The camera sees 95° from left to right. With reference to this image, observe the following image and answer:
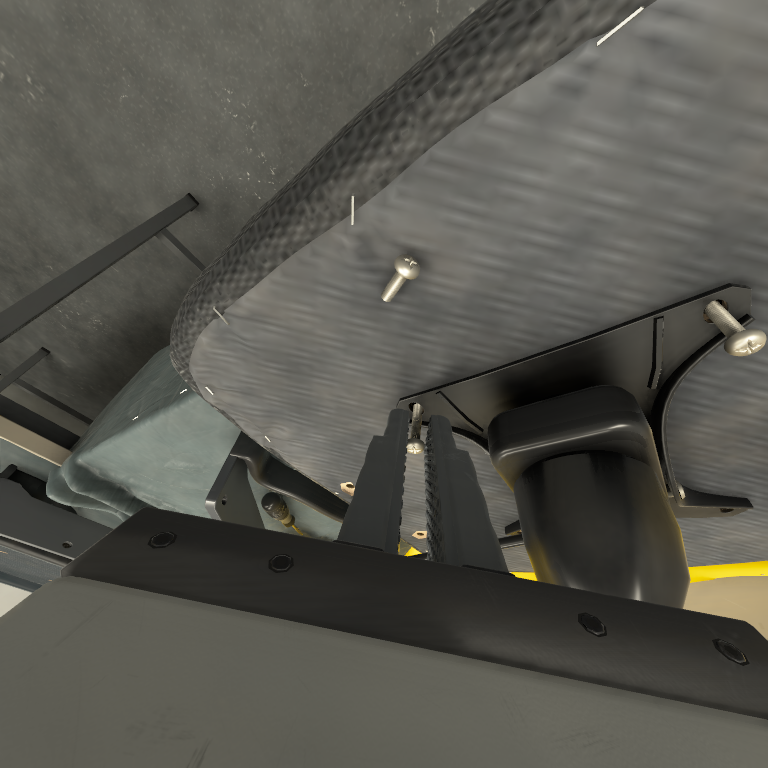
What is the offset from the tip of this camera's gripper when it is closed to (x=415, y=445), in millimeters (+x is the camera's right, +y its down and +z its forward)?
(-1, 7, -6)

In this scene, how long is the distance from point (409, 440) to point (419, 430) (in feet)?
0.041

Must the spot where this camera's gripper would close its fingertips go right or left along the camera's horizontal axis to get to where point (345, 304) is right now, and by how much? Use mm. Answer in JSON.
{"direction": "left", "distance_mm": 39}

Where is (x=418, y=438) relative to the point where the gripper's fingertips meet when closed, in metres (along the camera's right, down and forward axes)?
(0.001, 0.004, 0.000)

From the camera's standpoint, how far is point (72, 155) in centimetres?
91.2

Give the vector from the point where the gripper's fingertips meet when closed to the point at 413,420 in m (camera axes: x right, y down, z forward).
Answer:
(-0.001, -0.005, 0.010)

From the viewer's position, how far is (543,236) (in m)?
0.142

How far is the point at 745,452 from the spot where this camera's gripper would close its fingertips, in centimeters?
20.9

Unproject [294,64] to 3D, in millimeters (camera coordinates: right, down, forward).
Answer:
(-187, -666, 723)

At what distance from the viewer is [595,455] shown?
0.518 ft

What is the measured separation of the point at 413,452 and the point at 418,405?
33 millimetres

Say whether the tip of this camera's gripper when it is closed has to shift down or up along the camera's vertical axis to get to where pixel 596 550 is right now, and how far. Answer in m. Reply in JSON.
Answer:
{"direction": "down", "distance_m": 0.039}

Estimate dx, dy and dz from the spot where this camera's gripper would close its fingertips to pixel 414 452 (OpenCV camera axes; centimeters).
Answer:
(-0.2, 1.2, -0.1)

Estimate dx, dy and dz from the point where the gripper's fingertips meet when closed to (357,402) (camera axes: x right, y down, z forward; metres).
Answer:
(-0.037, -0.015, 0.028)

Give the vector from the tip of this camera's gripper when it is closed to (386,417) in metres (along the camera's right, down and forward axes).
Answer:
(-0.018, -0.005, 0.035)

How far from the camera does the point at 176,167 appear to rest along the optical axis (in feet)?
2.947

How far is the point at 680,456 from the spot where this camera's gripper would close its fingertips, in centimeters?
17.9

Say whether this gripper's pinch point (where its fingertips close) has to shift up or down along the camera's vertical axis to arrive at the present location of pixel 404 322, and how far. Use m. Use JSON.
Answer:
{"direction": "up", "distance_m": 0.060}

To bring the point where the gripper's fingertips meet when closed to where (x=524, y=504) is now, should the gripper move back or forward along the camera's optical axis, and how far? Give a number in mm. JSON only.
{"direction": "back", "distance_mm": 32}
